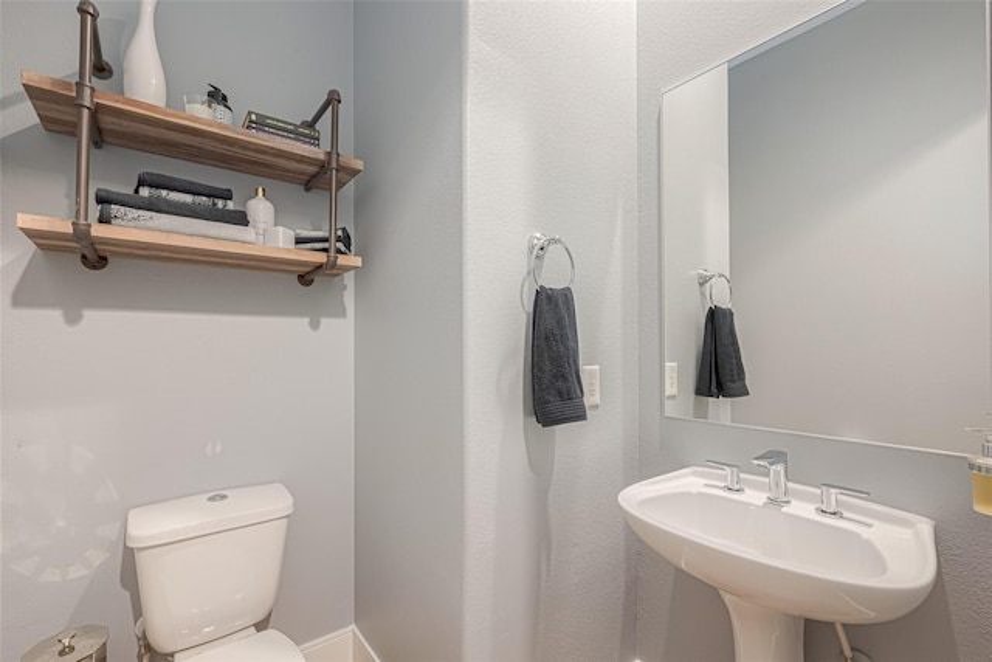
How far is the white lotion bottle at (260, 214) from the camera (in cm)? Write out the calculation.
Endpoints: (259, 186), (262, 243)
Real size ≈ 17.3 cm
Apparent size = √((262 − 259)² + (243 − 186)²) = 57 px
Focal length ≈ 450 px
Distance from the camera = focal length × real size / apparent size = 450 × 17.3 / 57 = 136.6 cm
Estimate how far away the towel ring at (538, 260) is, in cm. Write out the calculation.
Endpoints: (537, 232), (537, 288)
Real size ≈ 15.1 cm
Apparent size = 288 − 232 = 56 px
Distance from the camera = focal length × real size / apparent size = 450 × 15.1 / 56 = 121.3 cm
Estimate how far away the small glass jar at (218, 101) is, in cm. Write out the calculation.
Endpoints: (212, 83), (226, 124)
Real size ≈ 12.3 cm
Apparent size = √((226 − 212)² + (124 − 83)²) = 43 px
Distance from the camera = focal length × real size / apparent size = 450 × 12.3 / 43 = 128.7 cm
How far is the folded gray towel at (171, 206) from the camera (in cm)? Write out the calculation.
Endpoints: (94, 196), (247, 218)
Real size ≈ 39.9 cm
Apparent size = √((247 − 94)² + (218 − 196)²) = 155 px
Distance from the camera = focal length × real size / apparent size = 450 × 39.9 / 155 = 115.8 cm
